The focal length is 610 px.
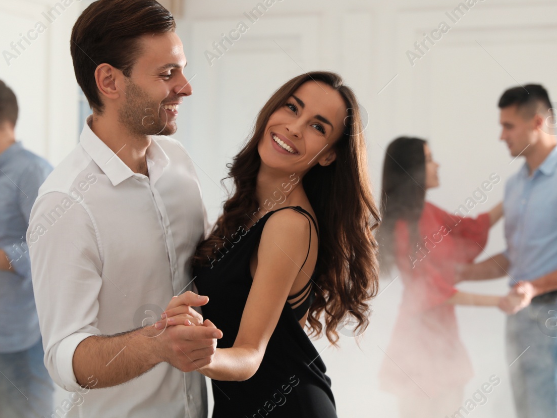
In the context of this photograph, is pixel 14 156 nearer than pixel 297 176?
No

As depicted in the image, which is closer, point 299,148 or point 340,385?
point 299,148

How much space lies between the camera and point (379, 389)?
2.67m

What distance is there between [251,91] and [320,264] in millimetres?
1628

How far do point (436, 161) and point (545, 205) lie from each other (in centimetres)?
46

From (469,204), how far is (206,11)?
1.52 meters

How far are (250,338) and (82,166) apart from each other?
19.1 inches

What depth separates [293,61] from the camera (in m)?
2.77

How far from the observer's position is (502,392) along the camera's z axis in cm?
255

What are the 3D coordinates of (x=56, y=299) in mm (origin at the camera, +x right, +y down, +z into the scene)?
(-420, 171, 1123)

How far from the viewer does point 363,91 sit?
2.67 metres

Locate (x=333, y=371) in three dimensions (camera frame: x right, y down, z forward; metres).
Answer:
(0.25, 0.73, 2.73)

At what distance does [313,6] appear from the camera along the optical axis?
2757 mm

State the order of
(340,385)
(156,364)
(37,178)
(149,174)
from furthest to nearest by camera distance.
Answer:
(340,385)
(37,178)
(149,174)
(156,364)

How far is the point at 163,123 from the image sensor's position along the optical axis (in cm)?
128

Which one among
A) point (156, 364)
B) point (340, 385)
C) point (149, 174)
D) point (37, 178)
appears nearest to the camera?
point (156, 364)

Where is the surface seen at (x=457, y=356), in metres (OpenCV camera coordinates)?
(0.75, 0.62, 2.56)

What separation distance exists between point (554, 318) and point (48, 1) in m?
2.46

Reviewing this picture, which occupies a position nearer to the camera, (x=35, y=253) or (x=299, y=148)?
(x=35, y=253)

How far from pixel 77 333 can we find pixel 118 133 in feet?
1.41

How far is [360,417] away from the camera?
2.68 metres

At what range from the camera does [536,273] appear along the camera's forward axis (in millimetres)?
2423

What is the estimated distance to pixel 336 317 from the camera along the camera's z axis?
1.52 meters
